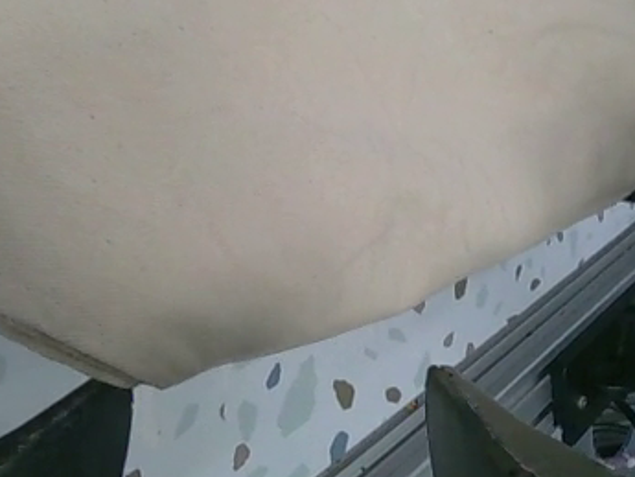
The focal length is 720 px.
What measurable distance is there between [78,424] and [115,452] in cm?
2.4

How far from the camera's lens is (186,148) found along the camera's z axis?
157 millimetres

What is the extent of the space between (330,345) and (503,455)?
0.231 meters

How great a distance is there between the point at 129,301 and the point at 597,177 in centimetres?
19.1

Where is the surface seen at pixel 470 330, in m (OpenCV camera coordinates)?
(0.087, 0.052, 0.407)

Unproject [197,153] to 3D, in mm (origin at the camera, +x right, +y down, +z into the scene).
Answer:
(-26, -19, 159)

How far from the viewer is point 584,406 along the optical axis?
50.9cm

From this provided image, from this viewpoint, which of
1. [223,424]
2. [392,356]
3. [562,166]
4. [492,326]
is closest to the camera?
[562,166]

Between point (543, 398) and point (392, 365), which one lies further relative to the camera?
point (543, 398)

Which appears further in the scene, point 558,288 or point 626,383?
point 626,383

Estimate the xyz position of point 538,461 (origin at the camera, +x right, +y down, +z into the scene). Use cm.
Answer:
(2.8, 2.9, 9.1)

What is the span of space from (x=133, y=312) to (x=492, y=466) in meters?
0.078

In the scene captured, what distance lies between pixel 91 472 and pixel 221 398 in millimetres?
165

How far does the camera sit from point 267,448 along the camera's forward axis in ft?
0.987

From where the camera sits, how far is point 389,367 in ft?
1.168

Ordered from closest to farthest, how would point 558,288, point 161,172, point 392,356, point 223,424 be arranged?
point 161,172 < point 223,424 < point 392,356 < point 558,288

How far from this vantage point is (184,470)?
269 millimetres

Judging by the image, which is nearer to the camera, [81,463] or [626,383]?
[81,463]

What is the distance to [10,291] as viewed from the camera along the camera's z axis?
0.133 meters

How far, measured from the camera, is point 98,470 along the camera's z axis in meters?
0.120

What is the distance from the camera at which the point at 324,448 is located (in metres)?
0.327

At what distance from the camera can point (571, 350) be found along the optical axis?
0.489 metres
